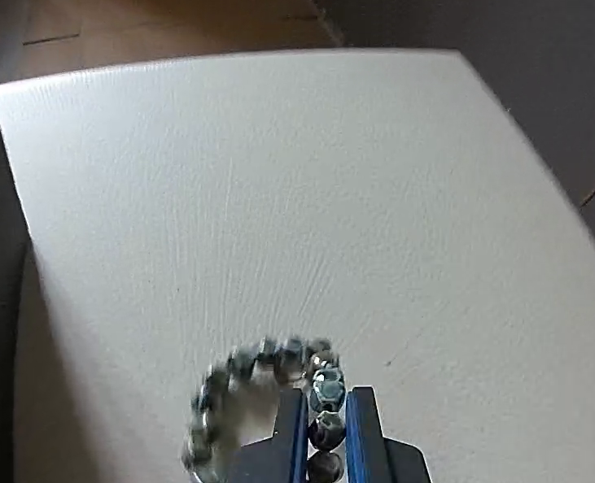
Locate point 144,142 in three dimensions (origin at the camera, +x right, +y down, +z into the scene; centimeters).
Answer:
(-6.7, -4.4, 21.0)

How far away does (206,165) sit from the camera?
8.25 inches

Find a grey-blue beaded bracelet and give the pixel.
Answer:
(237, 400)

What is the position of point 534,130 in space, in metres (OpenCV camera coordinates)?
(0.335, -0.163, 0.648)

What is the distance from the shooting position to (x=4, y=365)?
0.132 m

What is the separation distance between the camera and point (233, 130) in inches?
8.85

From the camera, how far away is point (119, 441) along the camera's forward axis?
0.142 meters

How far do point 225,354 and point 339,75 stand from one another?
0.169m

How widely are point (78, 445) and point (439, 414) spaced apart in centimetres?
12.5

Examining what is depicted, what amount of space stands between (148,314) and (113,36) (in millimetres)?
941

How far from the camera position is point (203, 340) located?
0.168 m

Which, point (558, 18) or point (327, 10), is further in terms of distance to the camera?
point (327, 10)

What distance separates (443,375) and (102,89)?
7.83 inches

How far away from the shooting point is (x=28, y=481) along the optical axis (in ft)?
0.415

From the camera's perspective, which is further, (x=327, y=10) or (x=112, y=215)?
(x=327, y=10)

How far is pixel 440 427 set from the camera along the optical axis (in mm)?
167

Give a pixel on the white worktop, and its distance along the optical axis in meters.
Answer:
(319, 195), 0.214 meters

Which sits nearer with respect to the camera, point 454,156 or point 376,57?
point 454,156

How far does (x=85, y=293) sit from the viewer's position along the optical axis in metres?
0.166
